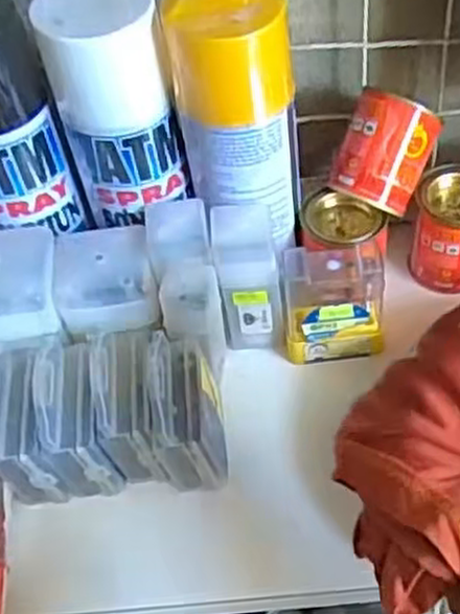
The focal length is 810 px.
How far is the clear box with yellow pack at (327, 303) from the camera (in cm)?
50.7
